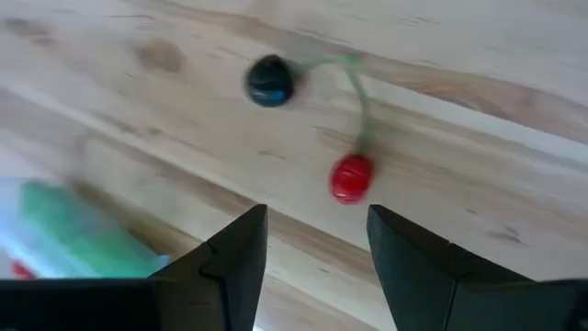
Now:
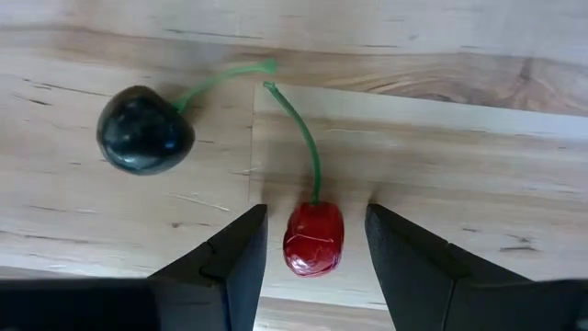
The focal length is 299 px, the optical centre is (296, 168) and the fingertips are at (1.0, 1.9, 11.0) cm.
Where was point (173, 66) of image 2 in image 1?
[296, 50]
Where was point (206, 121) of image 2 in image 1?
[305, 88]
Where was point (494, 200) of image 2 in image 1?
[493, 191]
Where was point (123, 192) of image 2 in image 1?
[242, 122]
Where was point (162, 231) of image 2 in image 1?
[252, 155]
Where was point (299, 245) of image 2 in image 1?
[340, 179]
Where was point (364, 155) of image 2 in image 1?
[400, 133]
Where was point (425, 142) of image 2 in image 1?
[447, 133]
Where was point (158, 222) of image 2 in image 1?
[252, 148]
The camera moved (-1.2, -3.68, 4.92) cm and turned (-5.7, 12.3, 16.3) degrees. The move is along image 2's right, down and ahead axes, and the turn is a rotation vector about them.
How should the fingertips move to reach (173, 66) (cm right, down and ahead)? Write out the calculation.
Match in image 1: (296, 50)
Lens distortion: small
Corrected for the turn = (296, 50) rotated by (5.7, -12.3, -16.3) degrees = (189, 24)
Disparity in y = 24 - 66 = -42 px
Pixels from centre = 24 - 168 = -144 px
Depth = (focal length * move down - pixels from centre * move ahead) / disparity = (299 * (-3.68) - (-144) * 4.92) / (-42) = (-1100.32 - (-708.48)) / (-42) = -391.84 / (-42) = 9.3 cm
Right of the camera = (x - centre x) * depth / focal length = (173 - 296) * 9.3 / 299 = -3.8 cm
Down from the camera = (y - centre y) * depth / focal length = (66 - 168) * 9.3 / 299 = -3.2 cm
From the fingertips = (right, down, depth) - fingertips = (-3.8, -3.2, 9.3) - (1.0, 1.9, 11.0) = (-4.8, -5.1, -1.7) cm
If I closed now, would that point be between the fingertips? no
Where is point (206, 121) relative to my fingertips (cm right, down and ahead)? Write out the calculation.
Match in image 1: (305, 88)
Lens distortion: small
Corrected for the turn = (305, 88) rotated by (5.7, -12.3, -16.3) degrees = (211, 63)
Disparity in y = 63 - 121 = -58 px
Pixels from centre = 63 - 168 = -105 px
Depth = (focal length * move down - pixels from centre * move ahead) / disparity = (299 * (-3.68) - (-105) * 4.92) / (-58) = (-1100.32 - (-516.6)) / (-58) = -583.72 / (-58) = 10.1 cm
Right of the camera = (x - centre x) * depth / focal length = (206 - 296) * 10.1 / 299 = -3.0 cm
Down from the camera = (y - centre y) * depth / focal length = (121 - 168) * 10.1 / 299 = -1.6 cm
From the fingertips = (right, down, depth) - fingertips = (-3.0, -1.6, 10.1) - (1.0, 1.9, 11.0) = (-4.0, -3.5, -0.9) cm
If I closed now, would that point be between the fingertips? no
